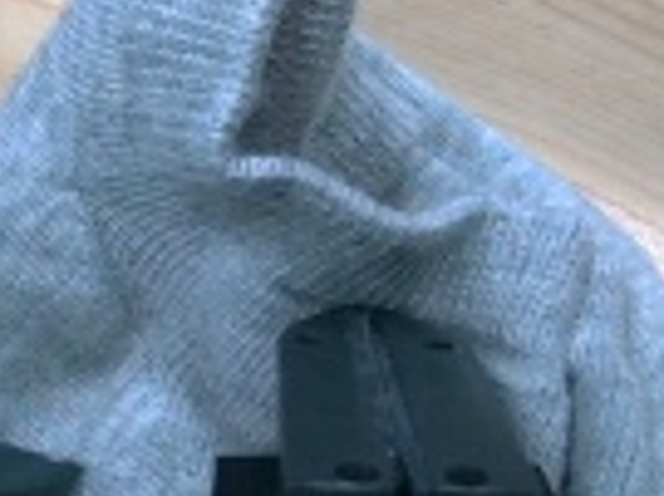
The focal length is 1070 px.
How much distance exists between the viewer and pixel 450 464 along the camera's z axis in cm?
7.3

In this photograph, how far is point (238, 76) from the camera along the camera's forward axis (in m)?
0.085

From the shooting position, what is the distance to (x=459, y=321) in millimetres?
96

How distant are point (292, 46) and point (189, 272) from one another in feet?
0.069

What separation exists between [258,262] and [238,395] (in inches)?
0.46

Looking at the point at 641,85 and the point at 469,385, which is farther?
the point at 641,85

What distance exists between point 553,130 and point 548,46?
15 mm

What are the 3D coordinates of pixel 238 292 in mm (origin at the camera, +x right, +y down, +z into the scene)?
(-8, 4, 94)

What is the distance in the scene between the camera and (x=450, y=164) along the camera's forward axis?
9.9 cm

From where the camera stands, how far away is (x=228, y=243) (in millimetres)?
92

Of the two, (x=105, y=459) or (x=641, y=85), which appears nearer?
(x=105, y=459)

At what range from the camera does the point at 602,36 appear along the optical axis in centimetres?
15.2

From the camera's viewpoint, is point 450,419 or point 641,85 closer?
point 450,419

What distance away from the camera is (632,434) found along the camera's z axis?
0.095 metres

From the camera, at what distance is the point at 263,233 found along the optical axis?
9.2 cm

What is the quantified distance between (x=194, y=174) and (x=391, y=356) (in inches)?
0.87

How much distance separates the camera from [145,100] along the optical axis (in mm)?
86

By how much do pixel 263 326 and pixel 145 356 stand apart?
1.1 centimetres

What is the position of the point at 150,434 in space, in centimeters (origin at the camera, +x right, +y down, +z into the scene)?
(-1.6, 1.6, 9.2)

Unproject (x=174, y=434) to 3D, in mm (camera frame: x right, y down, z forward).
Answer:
(-14, 16, 92)
